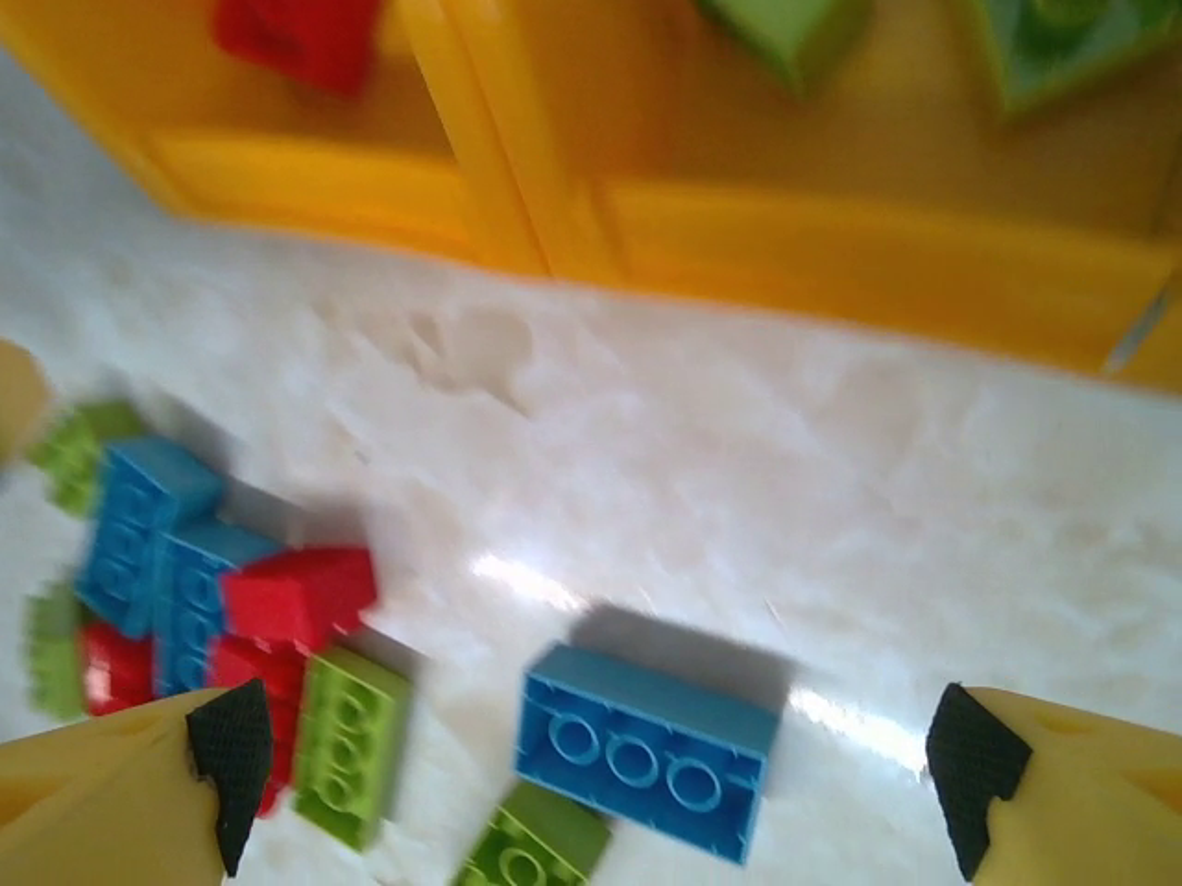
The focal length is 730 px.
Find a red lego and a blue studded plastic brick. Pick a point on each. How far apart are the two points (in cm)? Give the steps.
Red lego: at (301, 598), depth ≈ 20.3 cm
Blue studded plastic brick: at (651, 748), depth ≈ 17.8 cm
Offset in the image plane ≈ 10.1 cm
Depth offset = 20.3 - 17.8 = 2.5 cm
Total distance = √(offset in the image plane² + depth offset²) = √(10.1² + 2.5²) = 10.4 cm
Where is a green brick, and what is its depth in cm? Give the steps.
Location: (355, 702)
Edges: (300, 739), (398, 759)
Apparent size = √((398 - 300)² + (759 - 739)²) = 100 px
Actual size ≈ 3.3 cm
Depth = focal length × actual size / apparent size = 730 × 3.3 / 100 = 24.1 cm
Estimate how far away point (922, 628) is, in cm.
16.9
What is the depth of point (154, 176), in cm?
18.1
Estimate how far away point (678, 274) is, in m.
0.141
